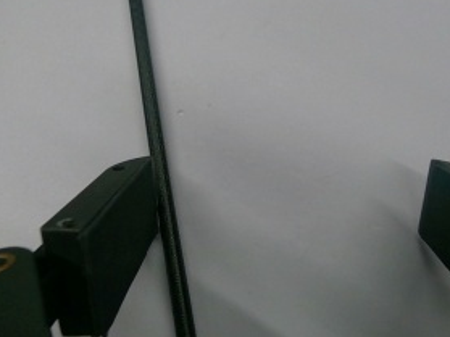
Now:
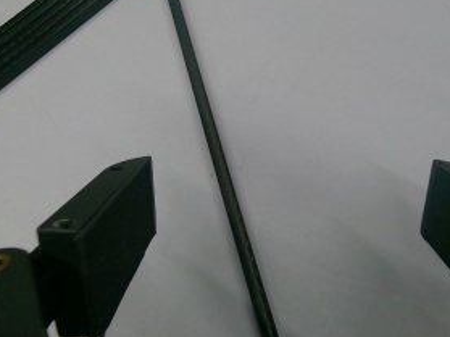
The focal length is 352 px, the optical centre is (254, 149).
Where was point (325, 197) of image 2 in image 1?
[299, 134]
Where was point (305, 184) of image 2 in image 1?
[279, 122]
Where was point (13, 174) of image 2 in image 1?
out of view
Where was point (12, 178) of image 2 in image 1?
out of view
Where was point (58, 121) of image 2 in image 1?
out of view
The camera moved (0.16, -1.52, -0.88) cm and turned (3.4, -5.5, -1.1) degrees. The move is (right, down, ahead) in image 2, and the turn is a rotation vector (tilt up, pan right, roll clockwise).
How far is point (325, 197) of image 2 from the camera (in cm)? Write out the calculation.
Same point in image 1: (299, 134)
Lens distortion: small
Corrected for the turn = (299, 134) rotated by (-3.4, 5.5, 1.1) degrees = (334, 156)
Shift in y = 156 - 197 = -41 px
Pixels from centre = 156 - 149 = 7 px
Depth = (focal length * move down - pixels from centre * move ahead) / shift = (352 * (-1.52) - 7 * (-0.88)) / (-41) = (-535.04 - (-6.16)) / (-41) = -528.88 / (-41) = 12.9 cm
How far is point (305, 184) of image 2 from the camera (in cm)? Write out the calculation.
Same point in image 1: (279, 122)
Lens distortion: small
Corrected for the turn = (279, 122) rotated by (-3.4, 5.5, 1.1) degrees = (314, 144)
Shift in y = 144 - 184 = -40 px
Pixels from centre = 144 - 149 = -5 px
Depth = (focal length * move down - pixels from centre * move ahead) / shift = (352 * (-1.52) - (-5) * (-0.88)) / (-40) = (-535.04 - 4.4) / (-40) = -539.44 / (-40) = 13.5 cm
